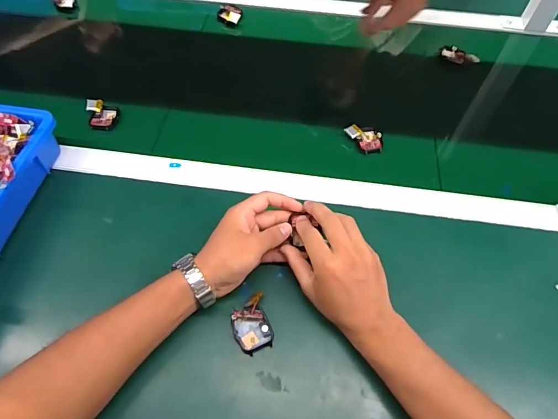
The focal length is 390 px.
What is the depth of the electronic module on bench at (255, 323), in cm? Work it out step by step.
Endpoints: (255, 293), (271, 346)
True size ≈ 6.0 cm
Size in the image = √((271 - 255)² + (346 - 293)²) = 55 px
Depth = focal length · true size / size in the image = 390 · 6.0 / 55 = 42.5 cm
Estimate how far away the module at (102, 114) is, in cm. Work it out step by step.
Endpoints: (85, 110), (119, 110)
True size ≈ 5.1 cm
Size in the image = 119 - 85 = 34 px
Depth = focal length · true size / size in the image = 390 · 5.1 / 34 = 58.5 cm
